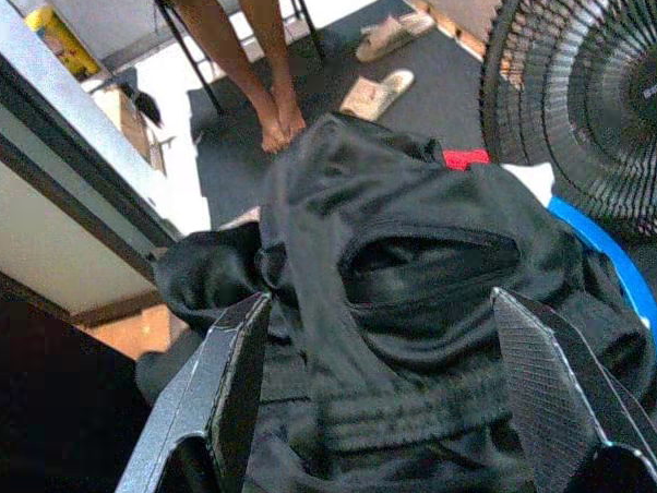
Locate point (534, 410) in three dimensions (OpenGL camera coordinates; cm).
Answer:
(4.1, -3.3, -8.8)

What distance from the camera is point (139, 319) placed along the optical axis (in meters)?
1.076

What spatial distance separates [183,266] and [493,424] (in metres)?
0.196

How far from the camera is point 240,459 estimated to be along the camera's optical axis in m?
0.083

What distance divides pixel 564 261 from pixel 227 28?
3.858 ft

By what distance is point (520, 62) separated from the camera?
38.8 cm

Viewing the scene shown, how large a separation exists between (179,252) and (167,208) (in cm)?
97.3

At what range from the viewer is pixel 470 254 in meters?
0.225

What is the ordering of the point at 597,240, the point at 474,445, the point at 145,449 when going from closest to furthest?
1. the point at 145,449
2. the point at 474,445
3. the point at 597,240

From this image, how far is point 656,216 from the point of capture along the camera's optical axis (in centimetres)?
43.2

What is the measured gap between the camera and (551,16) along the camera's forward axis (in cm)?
37.0

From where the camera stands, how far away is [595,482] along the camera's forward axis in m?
0.070

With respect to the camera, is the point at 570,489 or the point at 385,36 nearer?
the point at 570,489

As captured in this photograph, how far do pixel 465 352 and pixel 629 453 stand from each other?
0.475 feet

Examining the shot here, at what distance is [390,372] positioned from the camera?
0.706 feet

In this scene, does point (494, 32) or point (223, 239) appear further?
point (494, 32)

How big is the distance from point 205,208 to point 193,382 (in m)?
1.210

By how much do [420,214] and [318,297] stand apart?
2.84 inches

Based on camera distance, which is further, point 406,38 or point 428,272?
point 406,38

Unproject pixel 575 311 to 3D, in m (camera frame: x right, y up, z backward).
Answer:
(0.129, -0.034, -0.231)

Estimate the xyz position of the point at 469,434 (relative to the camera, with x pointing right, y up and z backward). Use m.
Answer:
(0.063, -0.084, -0.197)

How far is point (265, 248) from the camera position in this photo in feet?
0.919

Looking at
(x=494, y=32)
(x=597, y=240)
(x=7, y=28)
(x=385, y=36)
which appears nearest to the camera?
(x=597, y=240)
